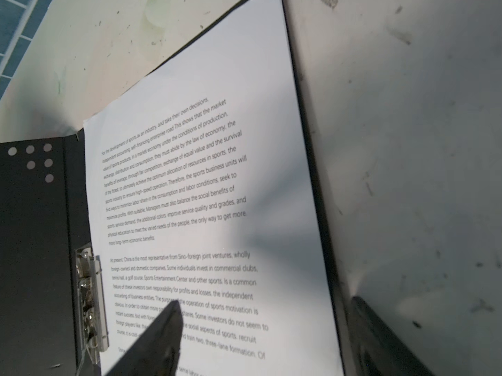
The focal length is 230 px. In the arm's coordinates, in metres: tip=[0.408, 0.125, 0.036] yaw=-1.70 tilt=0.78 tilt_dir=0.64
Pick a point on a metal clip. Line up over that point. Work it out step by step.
Metal clip: pixel (89, 272)
Where the gripper would land: (278, 295)
Offset right in the picture ≈ -0.193 m
Offset up in the picture ≈ -0.023 m (measured parallel to the ground, though from here the point appears above the landing spot)
Picture right, in the arm's axes = (cos(yaw), sin(yaw)) = (cos(-1.70), sin(-1.70)) = (-0.129, -0.992)
Picture up, in the arm's axes = (-sin(yaw), cos(yaw)) = (0.992, -0.129)
Move = offset right * picture right + offset up * picture up = -0.193 * (-0.129, -0.992) + (-0.023) * (0.992, -0.129) = (0.002, 0.194) m
Goal = tip + move = (0.408, 0.125) + (0.002, 0.194) = (0.410, 0.319) m
Distance to move = sqrt(0.002^2 + 0.194^2) = 0.194 m
Lined up to begin with (within 0.02 m)? 0.194 >= 0.02, so no
